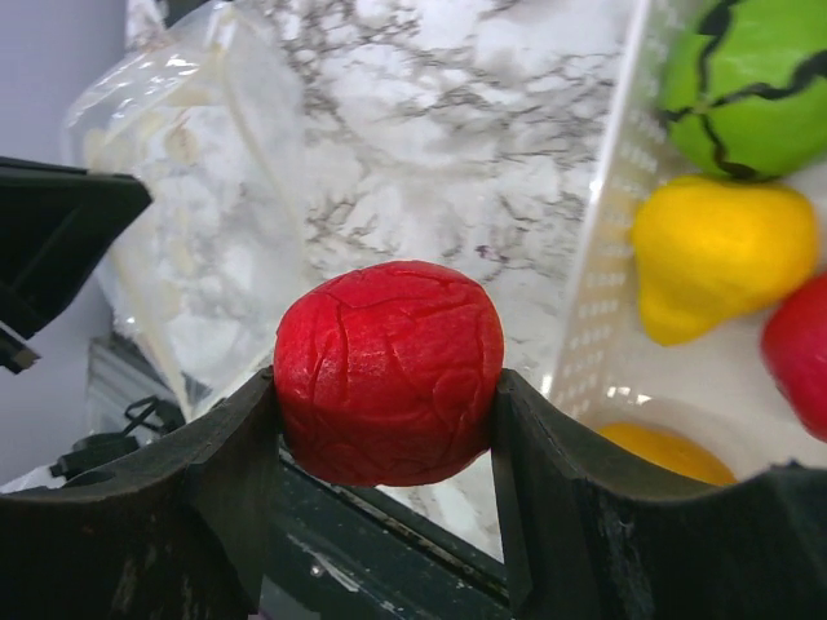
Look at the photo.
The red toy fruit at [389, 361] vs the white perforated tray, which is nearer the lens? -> red toy fruit
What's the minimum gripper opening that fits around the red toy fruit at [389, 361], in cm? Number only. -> 5
